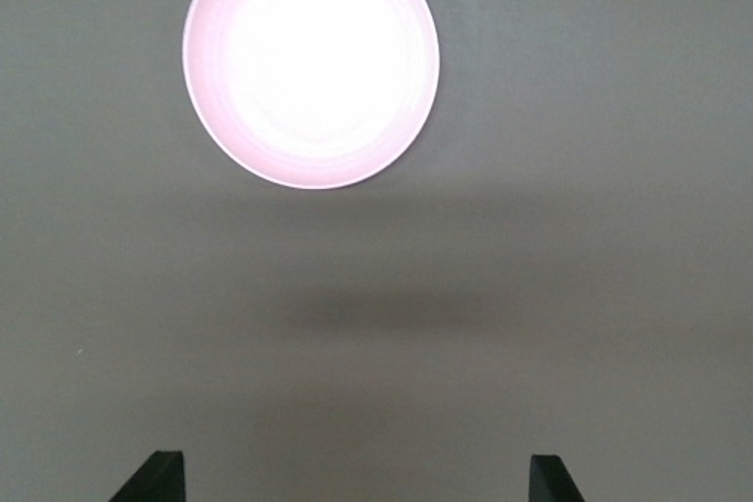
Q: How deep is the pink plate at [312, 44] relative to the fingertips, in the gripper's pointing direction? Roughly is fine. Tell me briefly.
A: Estimated 32 centimeters.
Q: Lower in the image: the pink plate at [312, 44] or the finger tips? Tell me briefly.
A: The finger tips are lower in the image.
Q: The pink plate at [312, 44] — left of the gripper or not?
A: yes
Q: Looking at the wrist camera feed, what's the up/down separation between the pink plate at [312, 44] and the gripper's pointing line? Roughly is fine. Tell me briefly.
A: 19 centimeters up in the tool frame.
